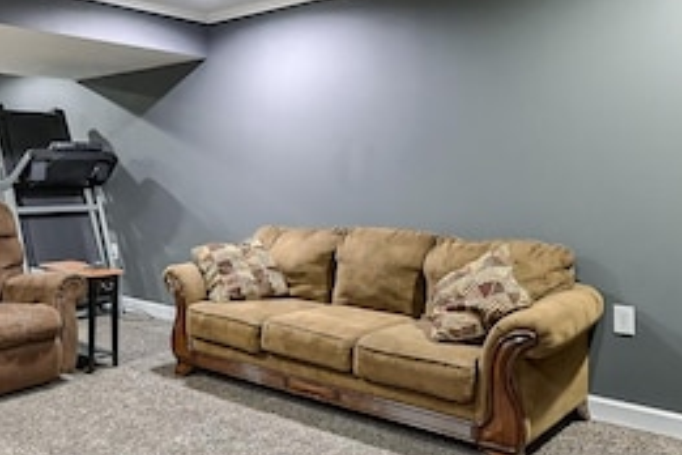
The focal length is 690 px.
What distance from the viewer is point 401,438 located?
3171 millimetres

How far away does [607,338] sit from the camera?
3509mm

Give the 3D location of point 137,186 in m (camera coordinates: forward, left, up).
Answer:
(5.51, 1.72, 0.34)

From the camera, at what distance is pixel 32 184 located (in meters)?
4.66

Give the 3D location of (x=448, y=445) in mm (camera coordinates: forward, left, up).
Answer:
(3127, -429, -923)

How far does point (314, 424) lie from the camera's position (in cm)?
329

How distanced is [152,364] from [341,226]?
1.44 meters

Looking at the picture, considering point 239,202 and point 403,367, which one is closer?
point 403,367

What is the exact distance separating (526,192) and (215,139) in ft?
7.61

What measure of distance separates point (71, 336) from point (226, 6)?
95.7 inches

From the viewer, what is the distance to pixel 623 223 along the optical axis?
11.3 feet

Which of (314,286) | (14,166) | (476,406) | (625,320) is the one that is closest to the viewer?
(476,406)

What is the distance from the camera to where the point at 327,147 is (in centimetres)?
439

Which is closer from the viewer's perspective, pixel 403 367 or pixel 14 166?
pixel 403 367

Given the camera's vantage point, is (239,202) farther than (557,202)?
Yes

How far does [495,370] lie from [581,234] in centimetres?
105

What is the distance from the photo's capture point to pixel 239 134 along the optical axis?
484 cm

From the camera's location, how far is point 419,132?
13.2ft

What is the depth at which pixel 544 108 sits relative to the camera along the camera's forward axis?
3.60 metres

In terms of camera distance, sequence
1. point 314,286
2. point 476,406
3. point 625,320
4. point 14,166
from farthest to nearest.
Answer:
point 14,166, point 314,286, point 625,320, point 476,406

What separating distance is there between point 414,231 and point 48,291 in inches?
82.6

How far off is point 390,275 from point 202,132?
6.69 feet

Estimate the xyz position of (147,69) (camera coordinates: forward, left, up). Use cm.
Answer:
(537, 160, 130)
